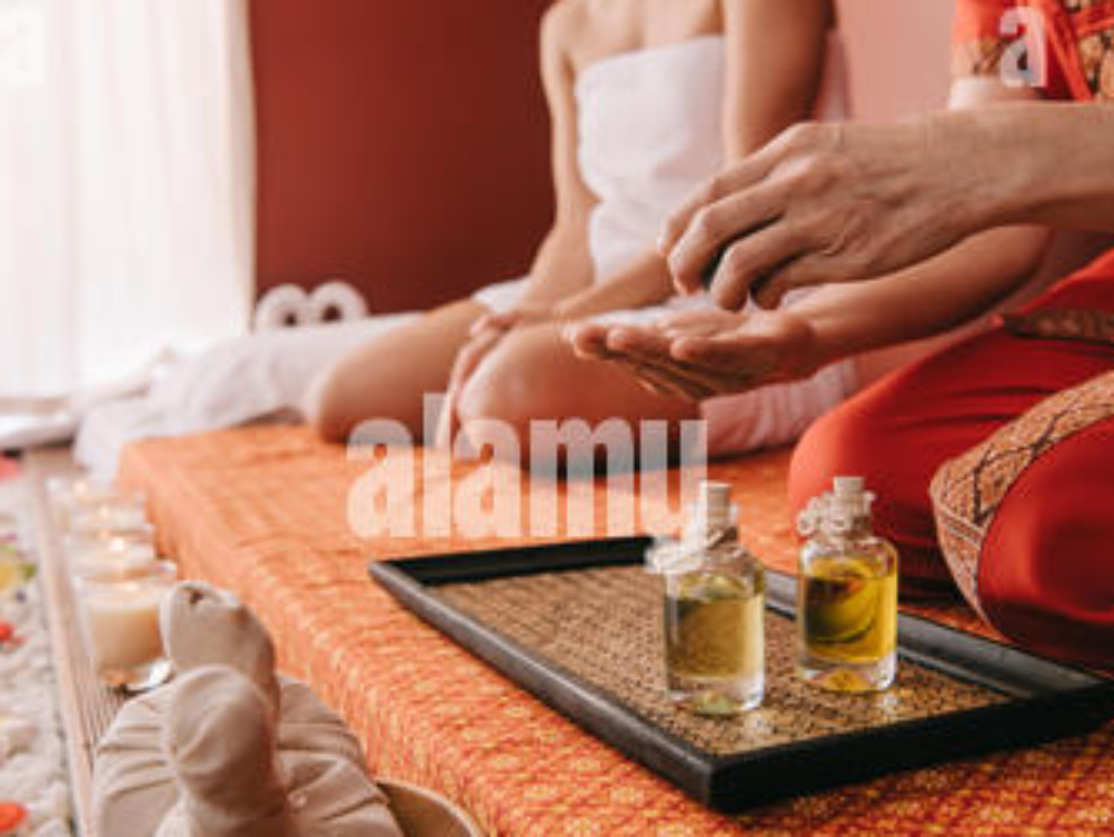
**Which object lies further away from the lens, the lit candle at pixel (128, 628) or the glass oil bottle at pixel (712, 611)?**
The lit candle

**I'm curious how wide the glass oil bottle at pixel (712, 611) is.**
4.1cm

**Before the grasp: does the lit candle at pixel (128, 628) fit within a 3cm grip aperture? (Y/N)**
N

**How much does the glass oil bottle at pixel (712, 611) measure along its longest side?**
9.3cm

